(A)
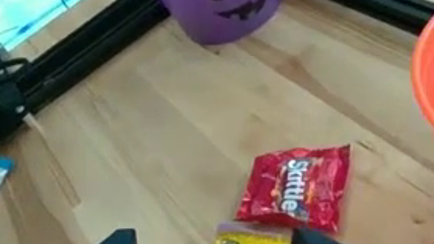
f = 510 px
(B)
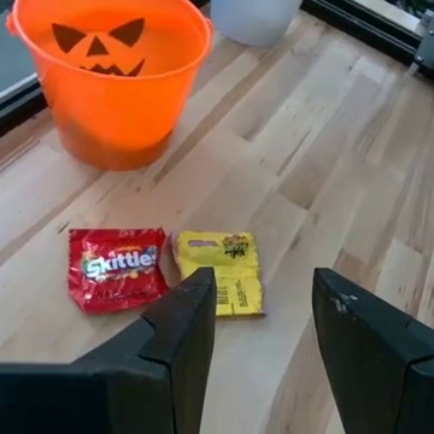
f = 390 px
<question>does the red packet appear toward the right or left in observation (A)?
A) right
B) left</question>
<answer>A</answer>
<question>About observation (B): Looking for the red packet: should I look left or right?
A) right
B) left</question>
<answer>B</answer>
